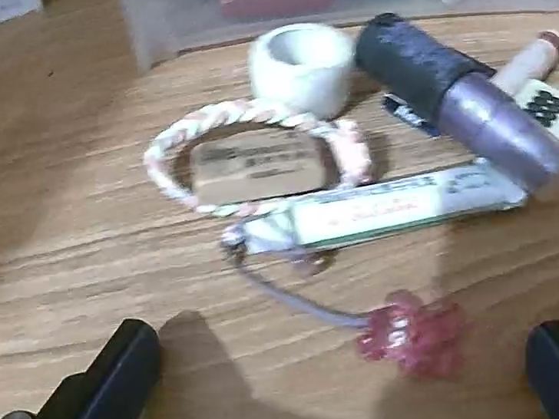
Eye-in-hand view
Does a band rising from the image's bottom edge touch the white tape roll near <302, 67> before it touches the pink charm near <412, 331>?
No
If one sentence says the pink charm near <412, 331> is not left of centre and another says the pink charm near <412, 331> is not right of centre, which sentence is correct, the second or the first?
The first
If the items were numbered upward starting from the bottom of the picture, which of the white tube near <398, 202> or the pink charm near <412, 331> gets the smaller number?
The pink charm
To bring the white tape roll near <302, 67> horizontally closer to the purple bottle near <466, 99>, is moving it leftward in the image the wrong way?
Yes
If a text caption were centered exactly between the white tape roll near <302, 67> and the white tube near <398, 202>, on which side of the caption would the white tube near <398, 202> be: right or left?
Right
